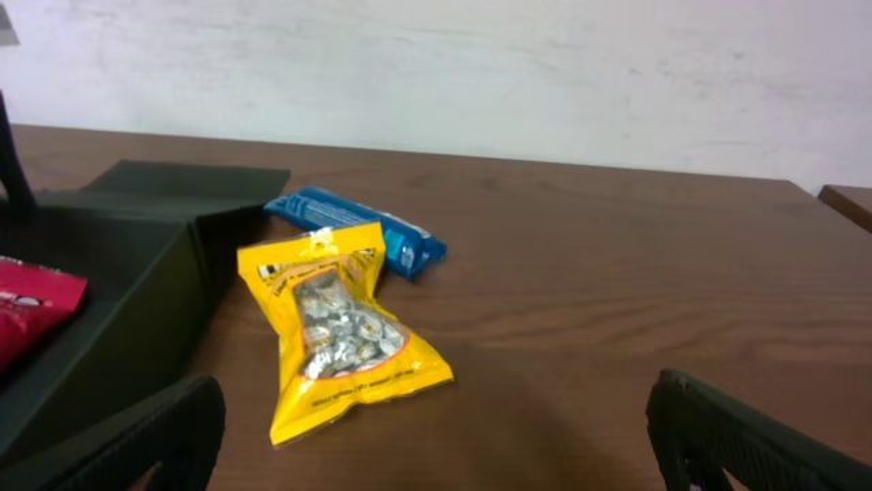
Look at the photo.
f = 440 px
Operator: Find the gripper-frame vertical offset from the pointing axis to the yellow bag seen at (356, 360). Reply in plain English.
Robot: For the arm to point straight at the yellow bag seen at (356, 360), its up/down shift in the gripper frame is 10.5 cm down.
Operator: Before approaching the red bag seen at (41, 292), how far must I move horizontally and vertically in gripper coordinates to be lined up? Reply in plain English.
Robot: The in-plane displacement from the gripper axis to the red bag seen at (41, 292) amounts to 26.7 cm left and 8.3 cm down.
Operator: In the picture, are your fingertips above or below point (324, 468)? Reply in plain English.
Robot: The fingertips appear above point (324, 468) in the picture.
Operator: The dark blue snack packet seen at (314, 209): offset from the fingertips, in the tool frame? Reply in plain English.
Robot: Move 11.0 cm left, 6.9 cm down and 30.9 cm forward.
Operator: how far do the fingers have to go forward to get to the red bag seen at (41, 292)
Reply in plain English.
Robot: Approximately 18.4 cm.
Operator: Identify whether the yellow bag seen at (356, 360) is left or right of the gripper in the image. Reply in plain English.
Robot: It's left for the yellow bag seen at (356, 360).
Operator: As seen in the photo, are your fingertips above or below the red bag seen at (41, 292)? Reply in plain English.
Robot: In the photo, the fingertips are below the red bag seen at (41, 292).
